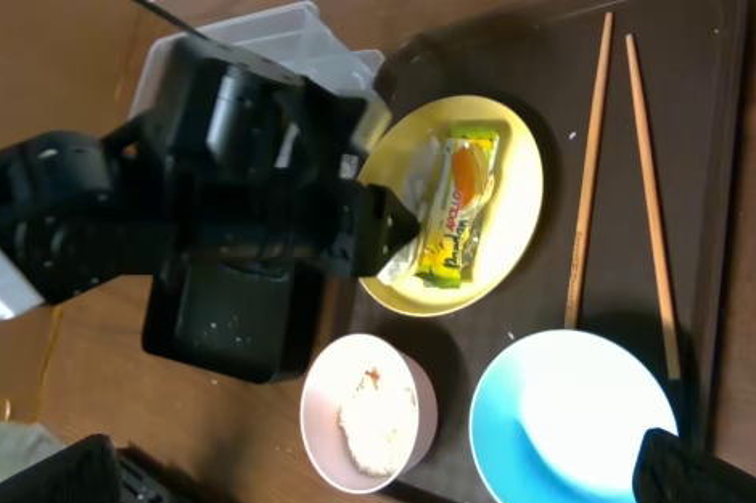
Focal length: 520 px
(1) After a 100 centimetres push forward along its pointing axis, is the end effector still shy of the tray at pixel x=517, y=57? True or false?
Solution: False
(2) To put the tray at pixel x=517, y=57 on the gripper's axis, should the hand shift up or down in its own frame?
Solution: up
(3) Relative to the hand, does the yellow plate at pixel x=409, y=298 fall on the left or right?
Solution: right
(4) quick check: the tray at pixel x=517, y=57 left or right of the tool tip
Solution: right
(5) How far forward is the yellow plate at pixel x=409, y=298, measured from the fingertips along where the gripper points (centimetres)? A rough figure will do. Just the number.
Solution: 32
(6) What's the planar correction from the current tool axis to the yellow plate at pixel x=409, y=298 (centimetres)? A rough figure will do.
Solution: 3 right; 12 down
